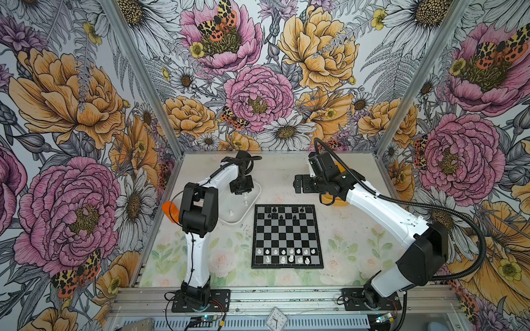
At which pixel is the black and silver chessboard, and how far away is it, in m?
(290, 239), 0.888 m
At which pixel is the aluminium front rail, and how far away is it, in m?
(313, 301), 0.766 m
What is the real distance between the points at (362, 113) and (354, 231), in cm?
60.4
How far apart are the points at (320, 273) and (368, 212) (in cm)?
41.1
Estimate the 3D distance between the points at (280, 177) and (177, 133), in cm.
63.1
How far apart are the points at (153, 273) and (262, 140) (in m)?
0.814
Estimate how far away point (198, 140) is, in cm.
122.7
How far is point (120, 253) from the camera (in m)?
0.785
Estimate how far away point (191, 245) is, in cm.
59.8
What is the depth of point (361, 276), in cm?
80.8
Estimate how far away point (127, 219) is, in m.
0.827
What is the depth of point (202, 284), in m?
0.643
